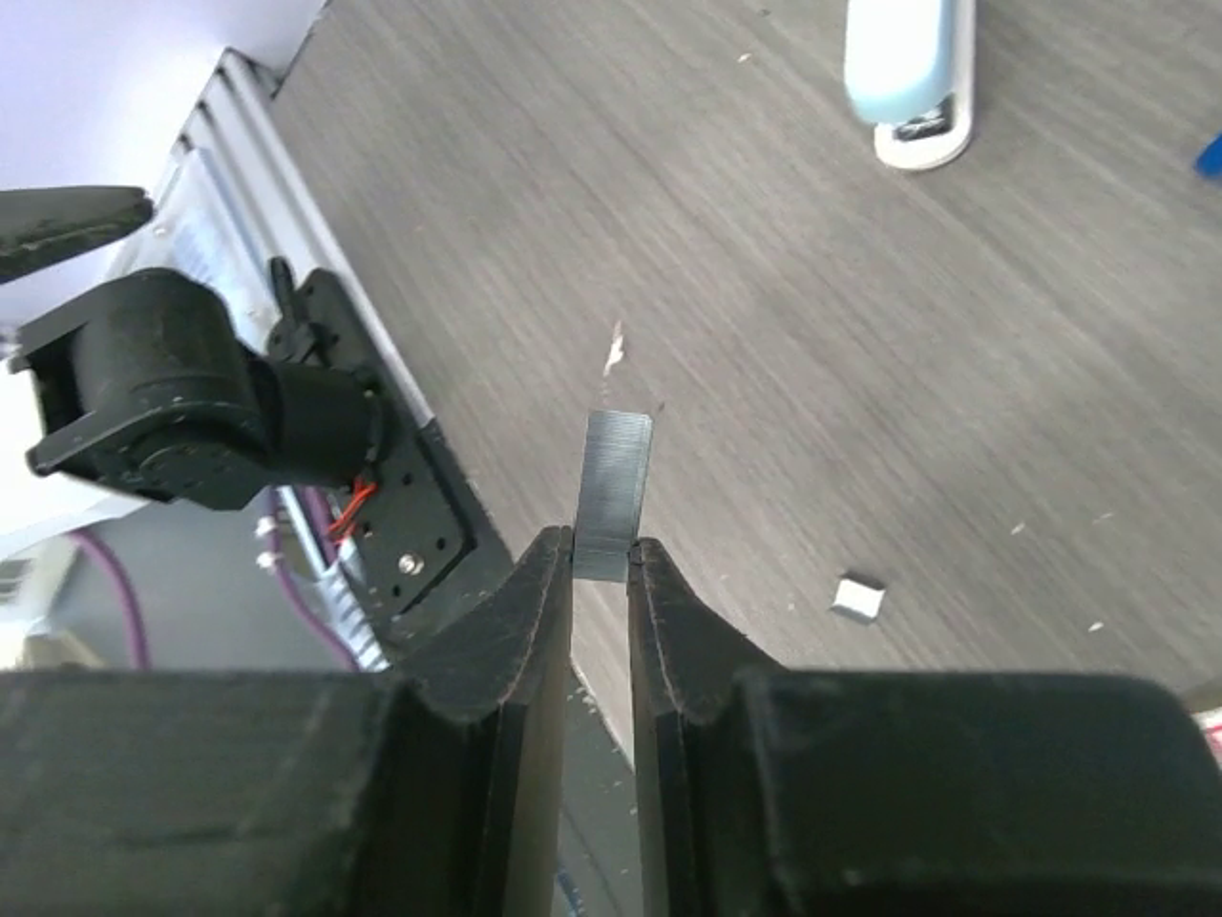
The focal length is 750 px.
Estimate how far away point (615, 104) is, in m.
0.325
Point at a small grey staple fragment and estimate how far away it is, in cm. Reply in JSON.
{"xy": [860, 597], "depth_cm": 25.4}
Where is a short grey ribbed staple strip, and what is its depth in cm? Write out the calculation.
Pixel: (613, 478)
Edges: (600, 580), (622, 413)
Size in the image = sqrt((622 - 600)^2 + (580 - 413)^2) = 168 px
Physical size ≈ 3.3 cm
Distance = focal length * physical size / size in the image = 750 * 3.3 / 168 = 14.7 cm
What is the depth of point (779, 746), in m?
0.034
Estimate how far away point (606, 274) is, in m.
0.323
